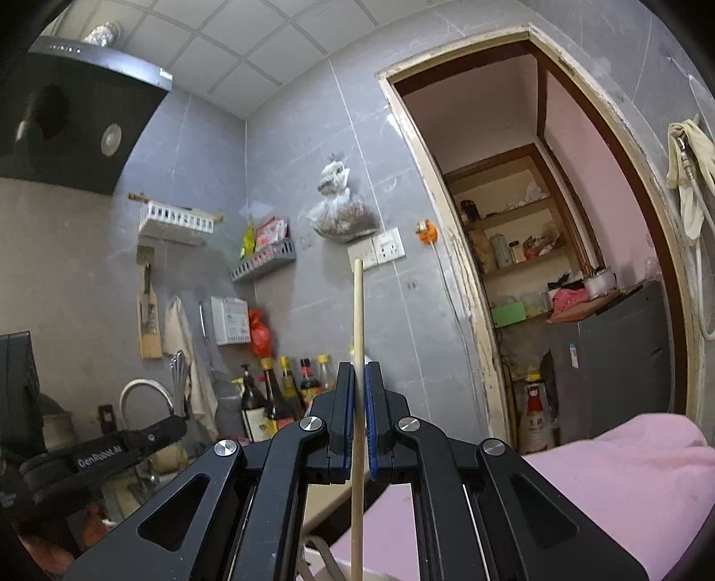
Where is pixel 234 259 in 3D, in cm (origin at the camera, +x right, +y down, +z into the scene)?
(-47.3, -15.2, 100.5)

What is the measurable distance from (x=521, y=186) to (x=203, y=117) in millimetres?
2151

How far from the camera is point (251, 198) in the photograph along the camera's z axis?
3.669 feet

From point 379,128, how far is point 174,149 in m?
0.819

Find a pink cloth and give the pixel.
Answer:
[602,482]

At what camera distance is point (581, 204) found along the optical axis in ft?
4.055

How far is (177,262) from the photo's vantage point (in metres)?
0.776

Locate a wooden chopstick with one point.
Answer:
(357,321)

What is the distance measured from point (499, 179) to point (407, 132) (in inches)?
57.88

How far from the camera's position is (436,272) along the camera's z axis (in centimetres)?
70.9

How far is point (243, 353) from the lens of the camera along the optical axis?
914 millimetres

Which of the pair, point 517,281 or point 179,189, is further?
point 517,281

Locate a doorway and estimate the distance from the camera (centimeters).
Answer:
(535,267), 165.2 centimeters

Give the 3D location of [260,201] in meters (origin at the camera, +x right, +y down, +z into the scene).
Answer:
(-0.407, -0.416, 1.084)

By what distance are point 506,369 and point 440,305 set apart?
112.0 centimetres

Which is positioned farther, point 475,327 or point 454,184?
point 454,184

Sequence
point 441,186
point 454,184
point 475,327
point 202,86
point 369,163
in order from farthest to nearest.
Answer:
point 454,184 > point 202,86 > point 369,163 > point 441,186 > point 475,327

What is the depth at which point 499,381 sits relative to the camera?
62.8cm

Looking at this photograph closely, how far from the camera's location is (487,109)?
57.71 inches

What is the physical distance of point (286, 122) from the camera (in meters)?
1.053
